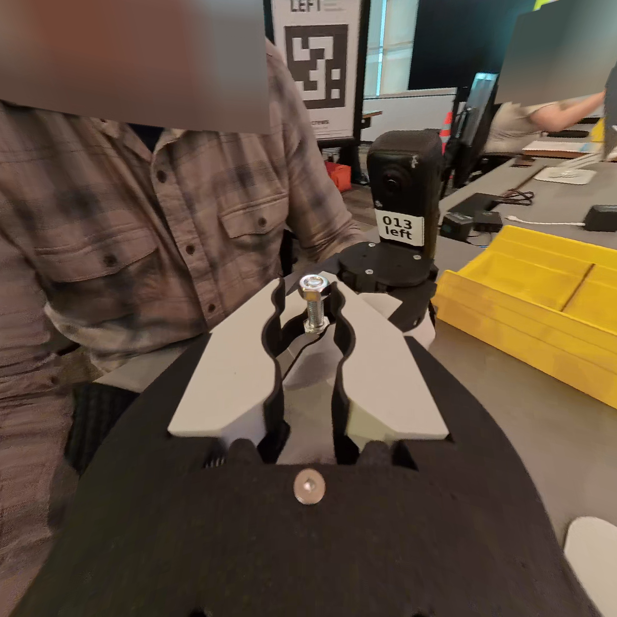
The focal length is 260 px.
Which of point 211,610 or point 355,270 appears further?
point 355,270

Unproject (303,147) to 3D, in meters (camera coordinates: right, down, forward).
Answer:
(-0.008, -0.261, 0.421)

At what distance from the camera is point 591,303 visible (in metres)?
0.42

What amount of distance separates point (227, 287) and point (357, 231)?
0.26 meters

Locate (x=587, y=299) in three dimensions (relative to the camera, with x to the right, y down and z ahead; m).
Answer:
(0.459, -0.015, 0.426)

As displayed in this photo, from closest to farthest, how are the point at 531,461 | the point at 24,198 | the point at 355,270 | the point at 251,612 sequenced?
the point at 251,612
the point at 355,270
the point at 24,198
the point at 531,461

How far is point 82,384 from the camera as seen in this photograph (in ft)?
1.22

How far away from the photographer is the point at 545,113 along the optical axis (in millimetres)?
1527

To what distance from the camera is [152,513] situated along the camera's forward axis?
0.05m

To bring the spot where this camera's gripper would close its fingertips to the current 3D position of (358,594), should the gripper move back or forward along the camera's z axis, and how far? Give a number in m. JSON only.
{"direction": "back", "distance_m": 0.115}

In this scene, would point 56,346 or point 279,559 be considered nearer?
point 279,559

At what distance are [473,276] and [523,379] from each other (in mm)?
209

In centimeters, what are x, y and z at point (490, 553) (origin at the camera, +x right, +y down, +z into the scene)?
(2.9, 4.0, 4.2)

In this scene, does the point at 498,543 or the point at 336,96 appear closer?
the point at 498,543

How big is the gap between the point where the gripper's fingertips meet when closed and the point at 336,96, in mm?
759

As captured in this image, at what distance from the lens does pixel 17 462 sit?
0.594 ft

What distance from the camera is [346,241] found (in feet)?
1.54

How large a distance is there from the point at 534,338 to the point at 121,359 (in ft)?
2.02

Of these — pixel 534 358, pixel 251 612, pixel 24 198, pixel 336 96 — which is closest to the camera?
pixel 251 612

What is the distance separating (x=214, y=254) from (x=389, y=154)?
0.29 metres

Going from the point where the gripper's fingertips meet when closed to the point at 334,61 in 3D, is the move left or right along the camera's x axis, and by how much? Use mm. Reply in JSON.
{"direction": "right", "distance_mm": 64}

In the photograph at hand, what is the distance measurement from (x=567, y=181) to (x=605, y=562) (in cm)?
134.0

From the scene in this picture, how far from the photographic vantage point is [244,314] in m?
0.10

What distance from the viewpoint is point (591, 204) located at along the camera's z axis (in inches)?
33.91

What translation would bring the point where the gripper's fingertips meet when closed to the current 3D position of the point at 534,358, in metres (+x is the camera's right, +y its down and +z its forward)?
(0.306, 0.083, 0.198)

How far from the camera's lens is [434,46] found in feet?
9.49

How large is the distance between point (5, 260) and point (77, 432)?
212mm
